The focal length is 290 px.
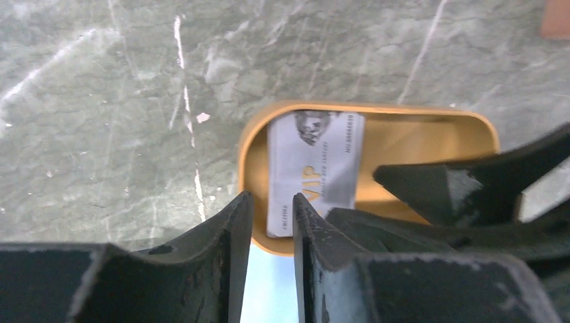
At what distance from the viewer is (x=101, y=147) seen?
0.624 feet

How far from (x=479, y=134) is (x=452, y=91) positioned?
44mm

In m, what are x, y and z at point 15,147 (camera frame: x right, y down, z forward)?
(-0.168, -0.010, 0.179)

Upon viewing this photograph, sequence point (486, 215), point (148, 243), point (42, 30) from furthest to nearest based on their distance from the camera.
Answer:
point (148, 243) → point (486, 215) → point (42, 30)

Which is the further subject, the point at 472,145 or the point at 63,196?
the point at 472,145

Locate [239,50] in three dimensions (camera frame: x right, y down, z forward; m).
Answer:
(-0.029, -0.075, 0.191)

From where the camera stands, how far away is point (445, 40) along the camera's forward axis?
222mm

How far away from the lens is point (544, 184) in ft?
0.959

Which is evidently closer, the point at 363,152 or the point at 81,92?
the point at 81,92

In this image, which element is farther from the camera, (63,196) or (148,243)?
(148,243)

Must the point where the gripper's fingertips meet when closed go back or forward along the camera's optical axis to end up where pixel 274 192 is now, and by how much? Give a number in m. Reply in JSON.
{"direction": "forward", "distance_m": 0.041}

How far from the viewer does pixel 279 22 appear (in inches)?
7.55

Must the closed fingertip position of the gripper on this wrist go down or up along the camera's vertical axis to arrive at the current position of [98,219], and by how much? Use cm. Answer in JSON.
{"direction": "down", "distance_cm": 2.2}

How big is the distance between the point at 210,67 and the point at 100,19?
0.220ft

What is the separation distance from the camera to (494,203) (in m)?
0.181

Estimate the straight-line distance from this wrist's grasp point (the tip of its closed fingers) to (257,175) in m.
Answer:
0.046

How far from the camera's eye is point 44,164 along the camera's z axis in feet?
0.609

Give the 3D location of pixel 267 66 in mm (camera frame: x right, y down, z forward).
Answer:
(-12, -66, 198)

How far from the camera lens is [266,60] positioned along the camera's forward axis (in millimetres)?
197

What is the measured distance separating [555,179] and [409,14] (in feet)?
0.786

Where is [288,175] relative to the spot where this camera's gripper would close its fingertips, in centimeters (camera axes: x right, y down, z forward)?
(0.9, -0.9, 3.9)

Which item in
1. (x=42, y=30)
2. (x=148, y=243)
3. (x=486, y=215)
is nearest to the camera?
(x=42, y=30)

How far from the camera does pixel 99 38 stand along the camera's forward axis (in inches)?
6.77

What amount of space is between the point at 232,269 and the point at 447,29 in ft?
0.770

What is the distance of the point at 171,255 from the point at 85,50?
0.540ft

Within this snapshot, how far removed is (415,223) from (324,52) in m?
0.128

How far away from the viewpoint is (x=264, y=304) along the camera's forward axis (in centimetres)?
24.3
